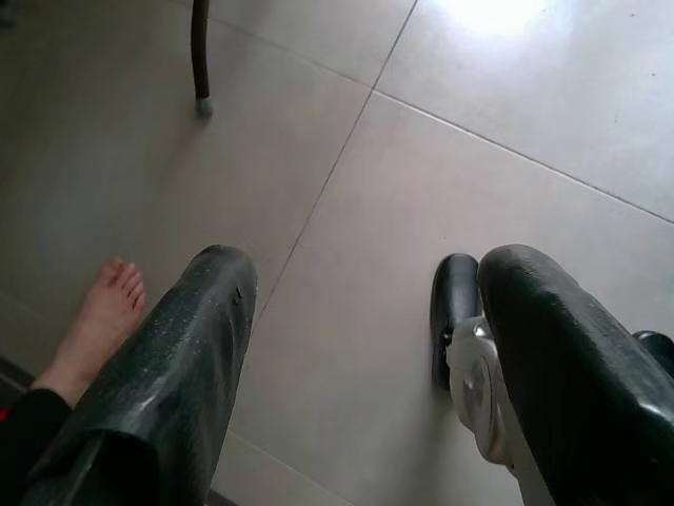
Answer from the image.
The range from the camera to the spot at (373, 47) is 68.0 centimetres.
The range from the camera to the spot at (355, 329) is 67.8 centimetres.
The range from the camera to the spot at (648, 208) is 63.3 centimetres.
